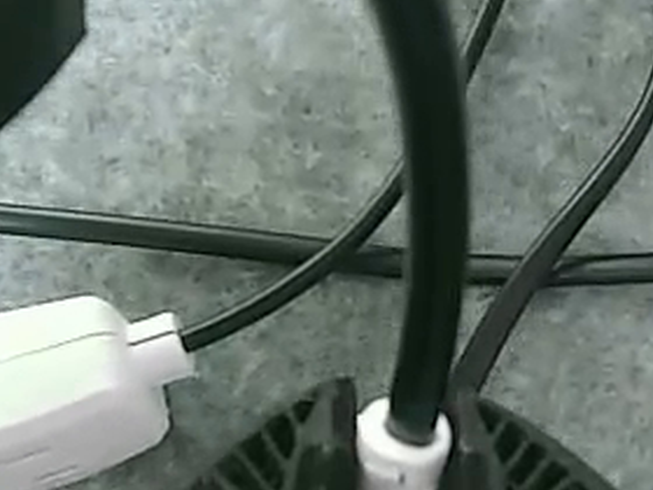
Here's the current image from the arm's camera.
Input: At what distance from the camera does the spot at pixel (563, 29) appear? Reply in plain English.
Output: The camera sees the spot at pixel (563, 29) at a depth of 18.9 centimeters.
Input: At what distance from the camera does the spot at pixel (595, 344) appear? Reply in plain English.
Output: The camera sees the spot at pixel (595, 344) at a depth of 17.3 centimeters.
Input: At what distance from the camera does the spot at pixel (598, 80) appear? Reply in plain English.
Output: The camera sees the spot at pixel (598, 80) at a depth of 18.5 centimeters.
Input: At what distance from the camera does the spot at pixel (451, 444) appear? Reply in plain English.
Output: The camera sees the spot at pixel (451, 444) at a depth of 10.9 centimeters.
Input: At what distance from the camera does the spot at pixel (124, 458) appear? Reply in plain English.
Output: The camera sees the spot at pixel (124, 458) at a depth of 18.0 centimeters.
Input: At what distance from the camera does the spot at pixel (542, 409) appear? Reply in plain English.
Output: The camera sees the spot at pixel (542, 409) at a depth of 17.2 centimeters.
